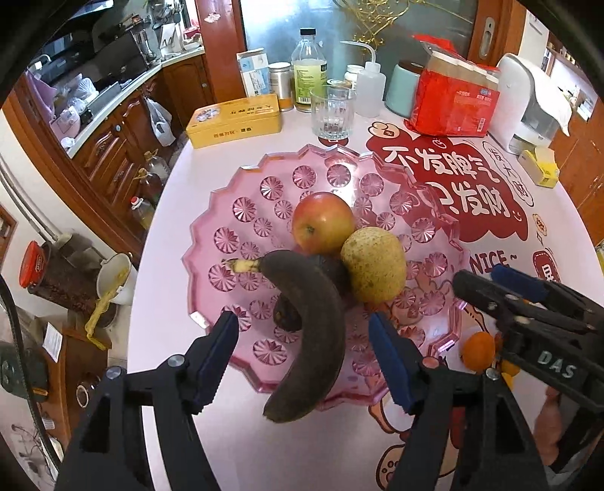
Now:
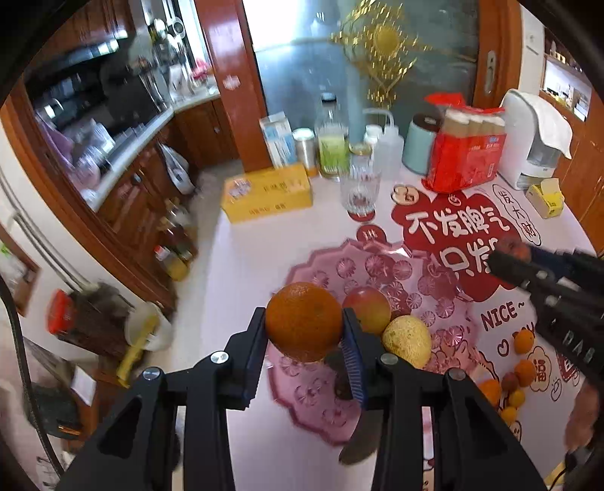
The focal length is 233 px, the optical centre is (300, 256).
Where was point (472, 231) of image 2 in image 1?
[457, 173]
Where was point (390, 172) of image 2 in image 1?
[369, 108]
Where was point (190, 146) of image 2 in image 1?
[176, 101]
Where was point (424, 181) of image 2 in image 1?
[406, 121]
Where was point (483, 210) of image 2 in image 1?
[471, 158]
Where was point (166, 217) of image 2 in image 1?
[145, 168]
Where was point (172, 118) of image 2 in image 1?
[159, 71]
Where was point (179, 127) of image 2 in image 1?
[166, 81]
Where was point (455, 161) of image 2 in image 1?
[441, 102]
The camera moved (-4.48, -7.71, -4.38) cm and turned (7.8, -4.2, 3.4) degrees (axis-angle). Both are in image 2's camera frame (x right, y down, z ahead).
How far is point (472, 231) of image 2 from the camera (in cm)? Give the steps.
Match in image 1: (457, 173)
Lens distortion: too large to triangulate
Depth ≈ 38.8 cm
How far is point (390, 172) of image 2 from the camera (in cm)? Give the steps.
Match in image 1: (369, 108)
Lens distortion: too large to triangulate
Depth ≈ 48.8 cm
